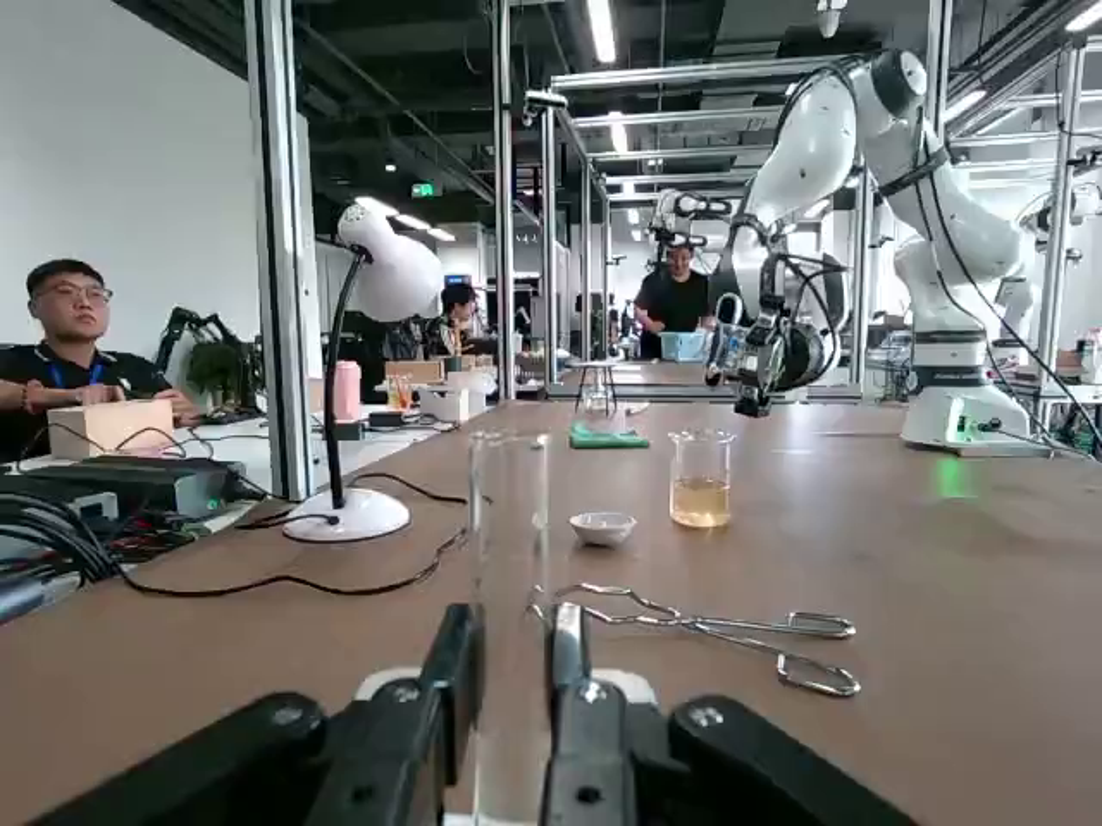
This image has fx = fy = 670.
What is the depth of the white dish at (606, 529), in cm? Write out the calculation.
True span: about 5.5 cm
Opposite edges: (575, 530), (631, 530)
Span in pixels = 631 - 575 = 56 px
Distance from the camera = focal length * true span / span in pixels = 670 * 5.5 / 56 = 65.8 cm
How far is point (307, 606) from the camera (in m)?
0.54
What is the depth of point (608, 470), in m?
1.04
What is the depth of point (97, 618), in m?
0.52
